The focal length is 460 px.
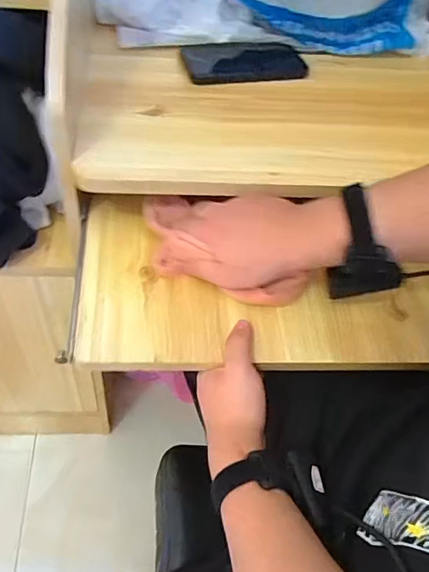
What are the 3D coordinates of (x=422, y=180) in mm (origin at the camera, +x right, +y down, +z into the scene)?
(170, -85, 402)

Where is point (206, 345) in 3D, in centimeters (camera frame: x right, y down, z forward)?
(-0.9, 6.1, 46.2)

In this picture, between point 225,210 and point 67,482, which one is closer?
point 225,210

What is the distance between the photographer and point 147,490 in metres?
0.97

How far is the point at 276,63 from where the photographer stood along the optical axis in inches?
27.15

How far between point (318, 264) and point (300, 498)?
0.21 meters

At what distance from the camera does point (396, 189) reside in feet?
1.33

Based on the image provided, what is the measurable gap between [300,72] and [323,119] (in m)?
0.12

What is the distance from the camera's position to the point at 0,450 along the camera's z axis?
3.252ft

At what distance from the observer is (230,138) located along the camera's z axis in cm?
55.2

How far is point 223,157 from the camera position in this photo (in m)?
0.53

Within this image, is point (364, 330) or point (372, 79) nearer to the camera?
point (364, 330)

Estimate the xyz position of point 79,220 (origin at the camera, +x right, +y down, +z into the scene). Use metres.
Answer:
(-0.162, -0.076, 0.542)

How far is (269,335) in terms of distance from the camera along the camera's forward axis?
0.48 m

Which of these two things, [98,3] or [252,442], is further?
[98,3]

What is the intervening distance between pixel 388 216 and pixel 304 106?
28.4 cm

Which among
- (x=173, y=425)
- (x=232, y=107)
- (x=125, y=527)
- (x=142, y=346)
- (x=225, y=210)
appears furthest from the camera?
(x=173, y=425)

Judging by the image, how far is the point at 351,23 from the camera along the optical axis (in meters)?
0.69

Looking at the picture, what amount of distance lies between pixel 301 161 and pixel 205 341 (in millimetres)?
234

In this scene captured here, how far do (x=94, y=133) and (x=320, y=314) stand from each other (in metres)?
0.32

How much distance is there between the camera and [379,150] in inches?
22.32

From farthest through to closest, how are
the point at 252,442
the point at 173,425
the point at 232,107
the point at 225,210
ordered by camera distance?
the point at 173,425, the point at 232,107, the point at 225,210, the point at 252,442

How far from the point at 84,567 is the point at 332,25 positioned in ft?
3.19
